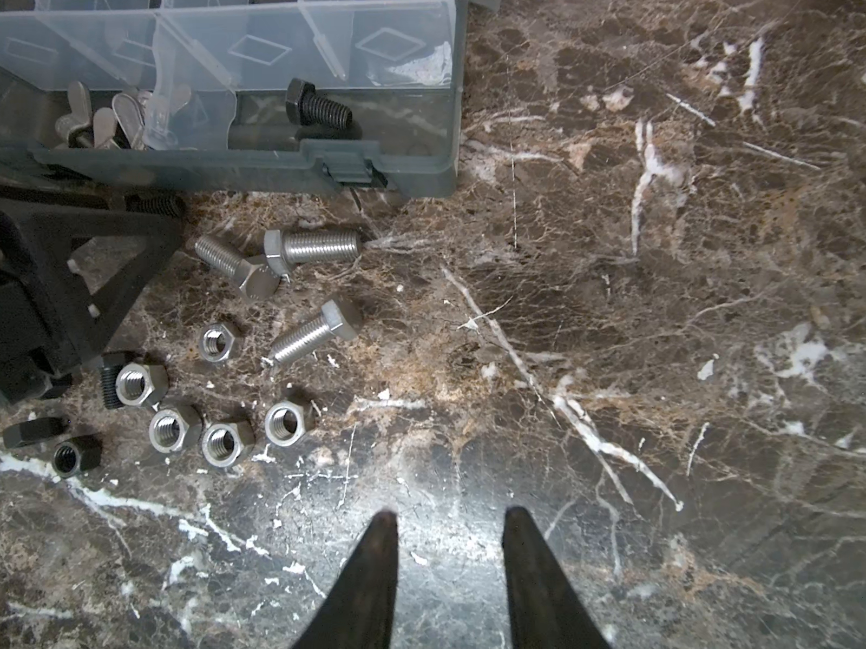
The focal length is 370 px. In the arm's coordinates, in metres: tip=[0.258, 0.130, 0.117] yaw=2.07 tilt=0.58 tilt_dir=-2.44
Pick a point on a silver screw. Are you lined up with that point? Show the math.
Silver screw: pixel (338, 323)
Spot straight below the gripper: (477, 442)
Gap right in the image ≈ -0.071 m
Gap up in the image ≈ 0.059 m
Image right, in the arm's axes = (cos(yaw), sin(yaw)) = (cos(2.07), sin(2.07)) = (-0.479, 0.878)
Image up, in the arm's axes = (-sin(yaw), cos(yaw)) = (-0.878, -0.479)
Move = gap right × image right + gap up × image up = -0.071 × (-0.479, 0.878) + 0.059 × (-0.878, -0.479) = (-0.018, -0.091) m
Target = tip + move = (0.258, 0.130) + (-0.018, -0.091) = (0.240, 0.039) m
Length of the move = √((-0.018)² + (-0.091)²) = 0.093 m
Lined up (within 0.02 m)? 0.093 ≥ 0.02, so no
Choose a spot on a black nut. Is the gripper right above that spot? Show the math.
Black nut: pixel (78, 454)
Spot straight below the gripper: (477, 442)
Gap right in the image ≈ -0.239 m
Gap up in the image ≈ -0.013 m
Image right, in the arm's axes = (cos(yaw), sin(yaw)) = (cos(2.07), sin(2.07)) = (-0.479, 0.878)
Image up, in the arm's axes = (-sin(yaw), cos(yaw)) = (-0.878, -0.479)
Move = gap right × image right + gap up × image up = -0.239 × (-0.479, 0.878) + (-0.013) × (-0.878, -0.479) = (0.126, -0.204) m
Target = tip + move = (0.258, 0.130) + (0.126, -0.204) = (0.384, -0.074) m
Length of the move = √(0.126² + (-0.204)²) = 0.240 m
Lined up (within 0.02 m)? 0.240 ≥ 0.02, so no
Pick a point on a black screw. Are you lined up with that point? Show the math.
Black screw: pixel (309, 109)
Spot straight below the gripper: (477, 442)
Gap right in the image ≈ -0.095 m
Gap up in the image ≈ 0.174 m
Image right, in the arm's axes = (cos(yaw), sin(yaw)) = (cos(2.07), sin(2.07)) = (-0.479, 0.878)
Image up, in the arm's axes = (-sin(yaw), cos(yaw)) = (-0.878, -0.479)
Move = gap right × image right + gap up × image up = -0.095 × (-0.479, 0.878) + 0.174 × (-0.878, -0.479) = (-0.107, -0.167) m
Target = tip + move = (0.258, 0.130) + (-0.107, -0.167) = (0.151, -0.037) m
Length of the move = √((-0.107)² + (-0.167)²) = 0.198 m
Lined up (within 0.02 m)? 0.198 ≥ 0.02, so no
